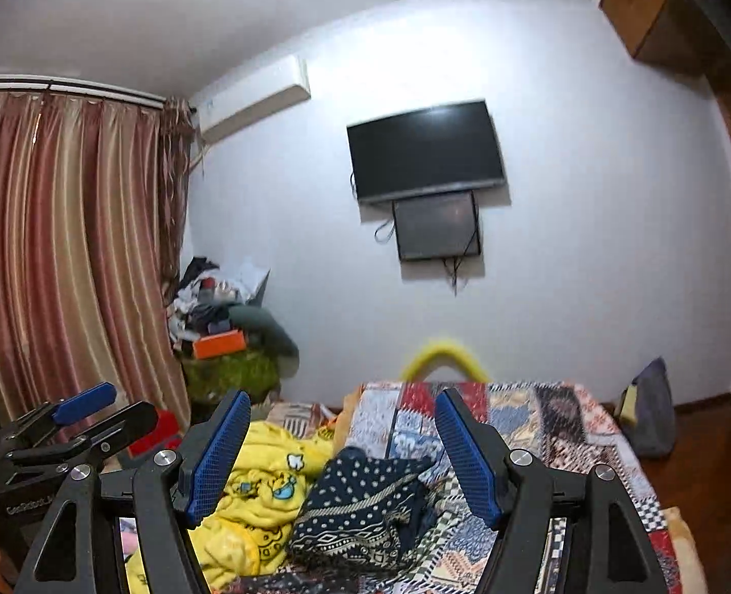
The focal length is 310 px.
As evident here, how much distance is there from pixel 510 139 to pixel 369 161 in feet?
2.357

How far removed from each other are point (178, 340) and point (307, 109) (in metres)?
1.547

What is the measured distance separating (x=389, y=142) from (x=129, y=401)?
1.989 meters

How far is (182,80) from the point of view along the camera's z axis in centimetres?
156.2

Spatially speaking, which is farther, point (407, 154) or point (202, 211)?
point (202, 211)

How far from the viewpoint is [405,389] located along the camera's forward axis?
0.838 meters

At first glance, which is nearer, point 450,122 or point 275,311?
point 450,122

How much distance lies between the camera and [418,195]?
56.02 inches

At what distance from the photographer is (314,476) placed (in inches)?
23.52

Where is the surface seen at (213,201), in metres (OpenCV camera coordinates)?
(-1.049, -0.688, 1.941)

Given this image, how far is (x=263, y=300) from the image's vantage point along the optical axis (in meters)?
1.882

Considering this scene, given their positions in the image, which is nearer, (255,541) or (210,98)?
(255,541)

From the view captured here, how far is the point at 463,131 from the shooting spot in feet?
4.226

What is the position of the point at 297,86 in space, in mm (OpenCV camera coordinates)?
(-360, -1216, 1474)

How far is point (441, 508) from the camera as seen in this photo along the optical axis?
473mm

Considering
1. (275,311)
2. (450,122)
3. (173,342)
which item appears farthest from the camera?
(275,311)

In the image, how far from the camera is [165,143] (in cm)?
169.4

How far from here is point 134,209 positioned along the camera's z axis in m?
1.496

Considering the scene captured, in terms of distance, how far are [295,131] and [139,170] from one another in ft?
3.522

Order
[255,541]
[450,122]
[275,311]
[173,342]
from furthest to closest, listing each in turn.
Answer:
[275,311]
[173,342]
[450,122]
[255,541]

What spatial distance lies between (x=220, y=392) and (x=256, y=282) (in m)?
0.677

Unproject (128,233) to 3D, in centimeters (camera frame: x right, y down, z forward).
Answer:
(-139.3, -40.7, 144.5)

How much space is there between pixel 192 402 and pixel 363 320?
116.4 centimetres
